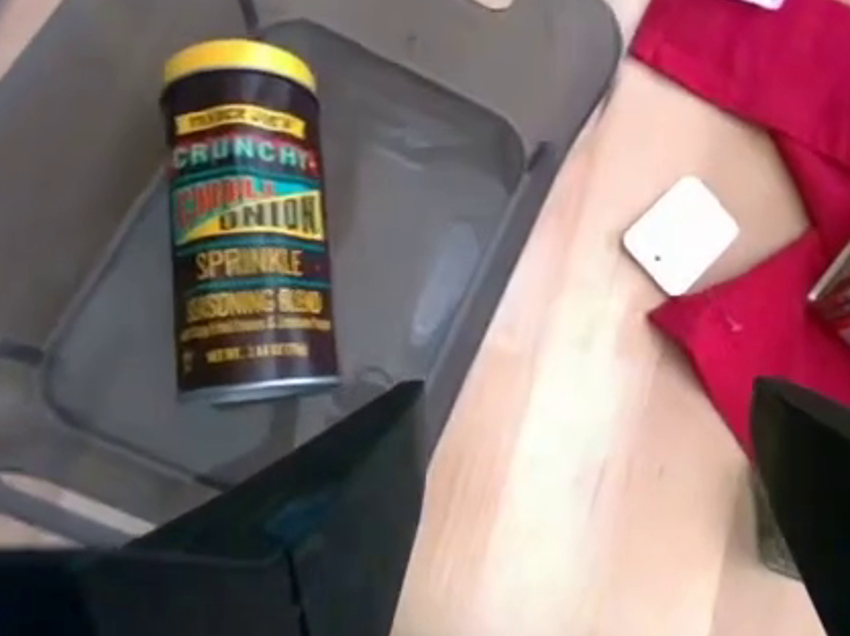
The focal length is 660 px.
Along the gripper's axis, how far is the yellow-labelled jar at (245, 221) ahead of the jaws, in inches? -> Close to 3.7 in.
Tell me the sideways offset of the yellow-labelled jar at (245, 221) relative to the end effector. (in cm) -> Approximately 9.3 cm left.
